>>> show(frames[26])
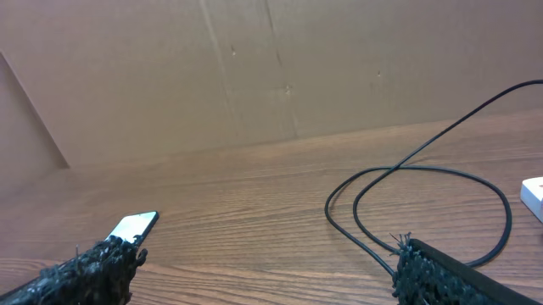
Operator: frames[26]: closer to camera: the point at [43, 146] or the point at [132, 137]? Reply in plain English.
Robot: The point at [132, 137].
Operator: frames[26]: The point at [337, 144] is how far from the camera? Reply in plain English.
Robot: Maybe 562 mm.
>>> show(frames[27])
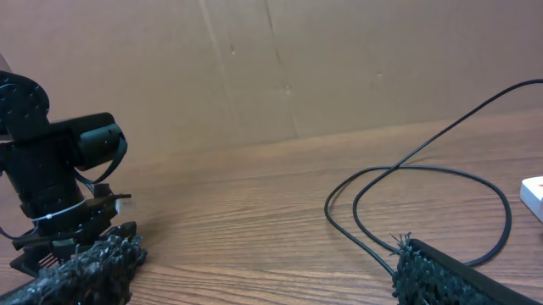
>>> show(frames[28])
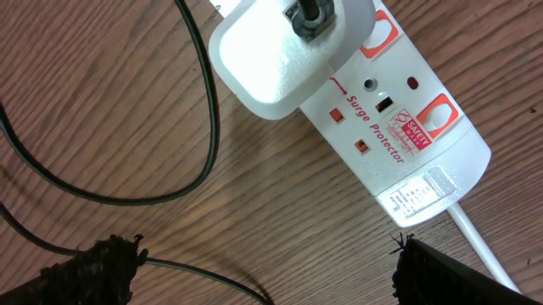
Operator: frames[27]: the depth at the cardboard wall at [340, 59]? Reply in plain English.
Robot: It's roughly 542 mm from the lens.
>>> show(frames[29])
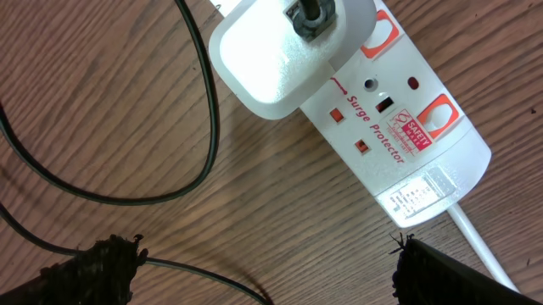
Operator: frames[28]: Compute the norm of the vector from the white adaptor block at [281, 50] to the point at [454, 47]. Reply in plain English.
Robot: The distance is about 111 mm.
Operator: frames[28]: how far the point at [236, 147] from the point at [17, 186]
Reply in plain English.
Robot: Somewhere around 195 mm.
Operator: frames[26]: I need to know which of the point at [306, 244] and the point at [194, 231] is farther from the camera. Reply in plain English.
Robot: Farther: the point at [194, 231]
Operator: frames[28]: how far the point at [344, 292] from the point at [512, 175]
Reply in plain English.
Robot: Around 139 mm, point to point.
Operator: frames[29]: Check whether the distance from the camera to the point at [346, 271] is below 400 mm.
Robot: yes
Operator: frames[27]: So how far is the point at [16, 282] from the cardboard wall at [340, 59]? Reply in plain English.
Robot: 683 mm or so.
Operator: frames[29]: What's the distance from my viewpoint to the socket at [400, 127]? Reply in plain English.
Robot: Around 145 mm.
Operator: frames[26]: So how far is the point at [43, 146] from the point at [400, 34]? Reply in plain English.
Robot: The distance is about 1090 mm.
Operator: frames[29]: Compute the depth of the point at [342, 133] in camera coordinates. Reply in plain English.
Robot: Roughly 151 mm from the viewpoint.
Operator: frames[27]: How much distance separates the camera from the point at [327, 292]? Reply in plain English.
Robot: That's 278 mm.
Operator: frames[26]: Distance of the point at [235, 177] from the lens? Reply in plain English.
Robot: Its depth is about 555 mm.
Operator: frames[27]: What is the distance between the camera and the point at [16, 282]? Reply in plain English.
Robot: Somewhere near 443 mm.
